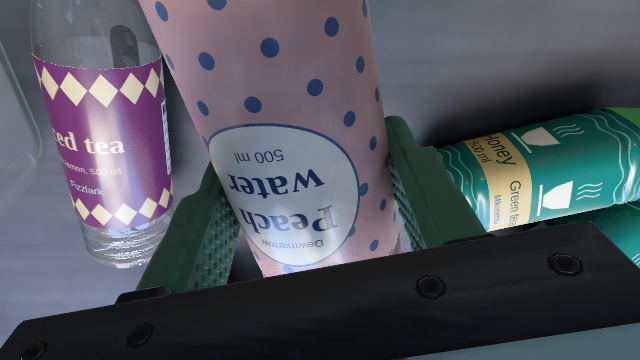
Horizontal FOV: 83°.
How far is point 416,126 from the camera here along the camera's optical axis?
272 mm

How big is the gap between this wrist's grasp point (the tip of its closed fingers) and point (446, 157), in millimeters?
142

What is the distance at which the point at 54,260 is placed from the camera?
0.336m

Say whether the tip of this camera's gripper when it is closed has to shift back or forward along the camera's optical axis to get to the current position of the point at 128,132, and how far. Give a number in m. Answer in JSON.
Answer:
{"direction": "forward", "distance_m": 0.056}

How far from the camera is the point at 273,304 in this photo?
0.062m

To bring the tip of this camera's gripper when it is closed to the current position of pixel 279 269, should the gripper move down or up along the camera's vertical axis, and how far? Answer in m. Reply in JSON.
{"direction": "down", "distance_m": 0.041}

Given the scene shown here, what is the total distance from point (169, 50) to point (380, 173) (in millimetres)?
69

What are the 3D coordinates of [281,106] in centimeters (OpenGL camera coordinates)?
(-0.9, 1.8, -8.9)

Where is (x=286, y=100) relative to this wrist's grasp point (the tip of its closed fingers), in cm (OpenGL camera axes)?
(-0.4, 0.9, 6.4)

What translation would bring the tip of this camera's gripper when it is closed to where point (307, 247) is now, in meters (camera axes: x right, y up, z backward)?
(0.000, -0.032, 0.038)

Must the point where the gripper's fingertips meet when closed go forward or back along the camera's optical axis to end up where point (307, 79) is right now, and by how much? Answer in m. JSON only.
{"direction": "back", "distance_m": 0.065}

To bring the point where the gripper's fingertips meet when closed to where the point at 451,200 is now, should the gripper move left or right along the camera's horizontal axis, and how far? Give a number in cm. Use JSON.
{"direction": "right", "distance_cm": 3.8}

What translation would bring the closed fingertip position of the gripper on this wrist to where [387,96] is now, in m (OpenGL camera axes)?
(0.052, 0.049, -0.106)

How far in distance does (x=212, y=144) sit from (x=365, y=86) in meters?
0.046

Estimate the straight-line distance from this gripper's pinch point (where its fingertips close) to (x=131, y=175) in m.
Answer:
0.132

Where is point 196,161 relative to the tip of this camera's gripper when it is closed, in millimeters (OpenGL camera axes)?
(-92, 4, -131)

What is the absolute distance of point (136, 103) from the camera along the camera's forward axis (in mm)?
204

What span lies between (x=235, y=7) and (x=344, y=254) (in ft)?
0.256

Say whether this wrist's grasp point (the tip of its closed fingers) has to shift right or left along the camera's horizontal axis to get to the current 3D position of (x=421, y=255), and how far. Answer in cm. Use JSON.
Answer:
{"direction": "right", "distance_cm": 2.2}

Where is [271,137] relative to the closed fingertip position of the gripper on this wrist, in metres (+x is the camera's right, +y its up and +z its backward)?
(-0.008, 0.000, 0.059)
